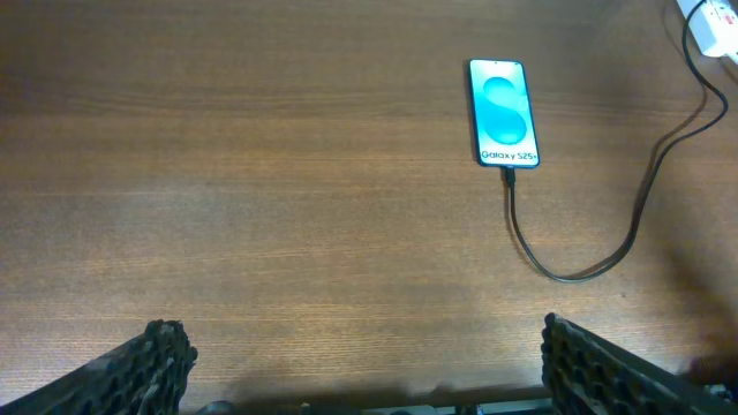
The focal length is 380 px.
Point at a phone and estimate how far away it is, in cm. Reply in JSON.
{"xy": [501, 103], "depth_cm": 47.6}
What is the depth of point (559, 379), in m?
0.089
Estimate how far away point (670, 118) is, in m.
0.506
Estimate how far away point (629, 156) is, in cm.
47.7
